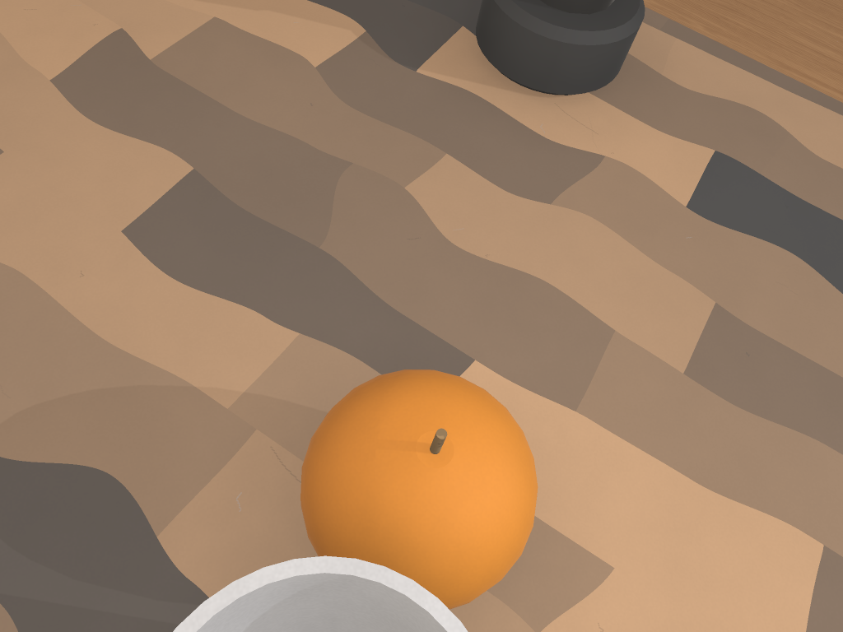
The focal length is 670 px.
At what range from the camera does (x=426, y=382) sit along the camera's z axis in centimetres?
17.3

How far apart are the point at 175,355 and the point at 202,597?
0.255ft

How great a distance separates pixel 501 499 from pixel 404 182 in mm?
156

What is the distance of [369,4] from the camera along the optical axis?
0.335 metres

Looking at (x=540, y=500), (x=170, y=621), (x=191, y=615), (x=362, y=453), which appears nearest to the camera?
(x=191, y=615)

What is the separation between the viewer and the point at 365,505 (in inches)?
6.10

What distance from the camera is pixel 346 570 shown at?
12.5 centimetres

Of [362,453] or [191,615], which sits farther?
[362,453]

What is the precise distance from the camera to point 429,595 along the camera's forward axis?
4.90 inches

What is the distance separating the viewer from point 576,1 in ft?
0.951

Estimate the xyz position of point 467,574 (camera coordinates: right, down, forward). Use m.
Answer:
(0.011, 0.061, 0.158)

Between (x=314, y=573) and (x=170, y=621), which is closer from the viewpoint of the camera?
(x=314, y=573)

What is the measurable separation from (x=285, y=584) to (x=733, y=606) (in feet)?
0.497

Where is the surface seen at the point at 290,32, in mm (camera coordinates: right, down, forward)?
(-62, -133, 317)

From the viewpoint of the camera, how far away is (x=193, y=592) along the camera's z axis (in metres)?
0.189

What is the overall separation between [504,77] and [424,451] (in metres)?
0.221

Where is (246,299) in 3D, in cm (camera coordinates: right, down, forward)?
(-6.2, -0.6, 24.0)

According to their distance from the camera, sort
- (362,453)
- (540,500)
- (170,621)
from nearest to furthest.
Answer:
(362,453) < (170,621) < (540,500)

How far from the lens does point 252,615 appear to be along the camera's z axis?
0.131 metres

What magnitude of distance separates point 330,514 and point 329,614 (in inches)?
0.89

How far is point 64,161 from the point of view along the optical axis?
0.855 feet

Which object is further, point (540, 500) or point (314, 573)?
point (540, 500)

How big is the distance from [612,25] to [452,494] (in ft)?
0.759
